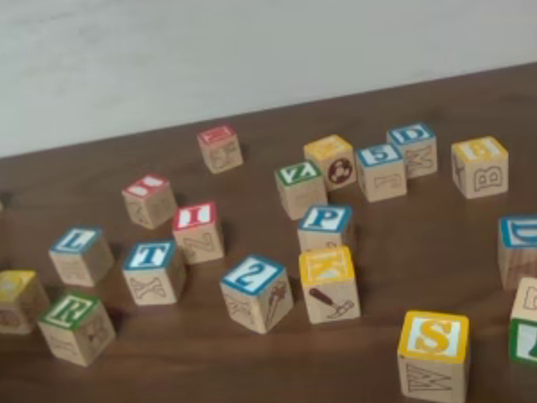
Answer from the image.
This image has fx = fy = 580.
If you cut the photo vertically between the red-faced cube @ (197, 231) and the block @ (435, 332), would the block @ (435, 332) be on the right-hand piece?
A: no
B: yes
B
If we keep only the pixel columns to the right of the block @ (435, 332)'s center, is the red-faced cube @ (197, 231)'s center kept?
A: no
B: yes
A
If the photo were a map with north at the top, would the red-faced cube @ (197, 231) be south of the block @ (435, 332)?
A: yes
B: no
B
